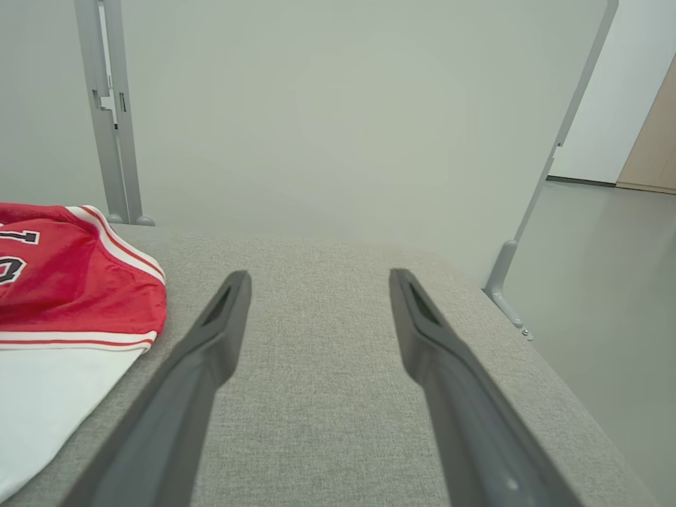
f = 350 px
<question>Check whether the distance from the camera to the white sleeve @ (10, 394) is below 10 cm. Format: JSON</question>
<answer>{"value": false}</answer>
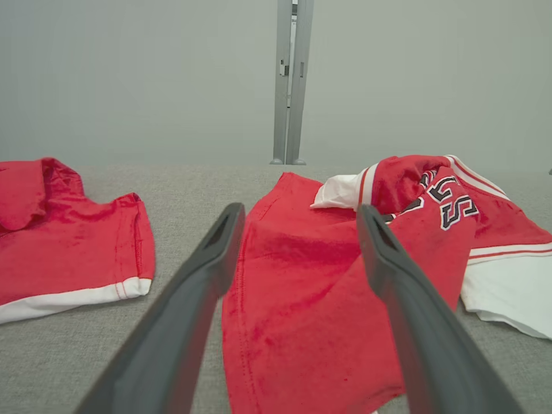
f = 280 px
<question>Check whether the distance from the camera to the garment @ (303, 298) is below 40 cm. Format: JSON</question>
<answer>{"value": true}</answer>
